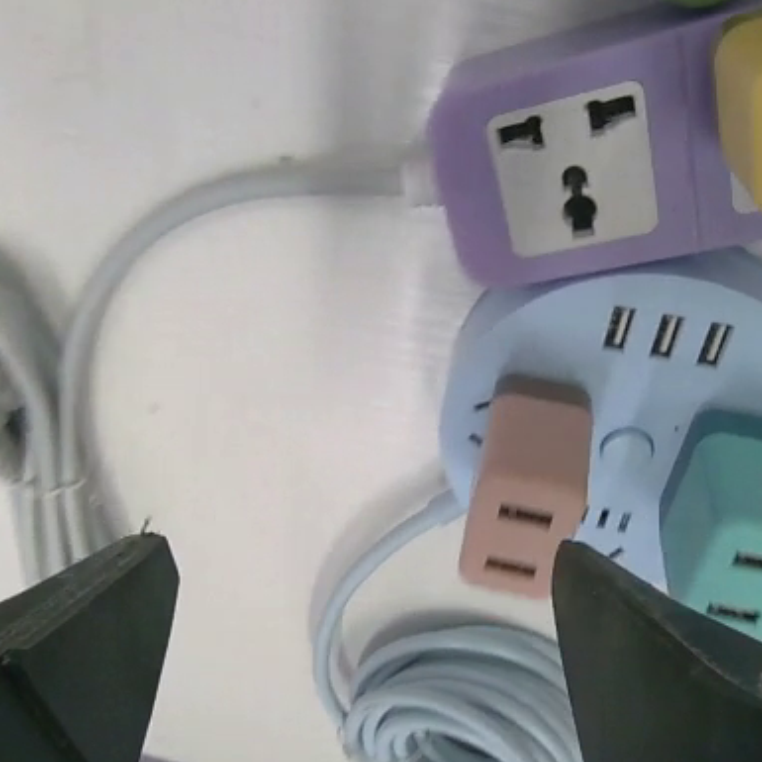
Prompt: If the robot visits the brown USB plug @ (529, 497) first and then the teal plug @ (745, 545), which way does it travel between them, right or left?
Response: Right.

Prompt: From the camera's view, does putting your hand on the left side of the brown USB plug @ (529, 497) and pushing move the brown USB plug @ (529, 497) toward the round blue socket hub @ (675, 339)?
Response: Yes.

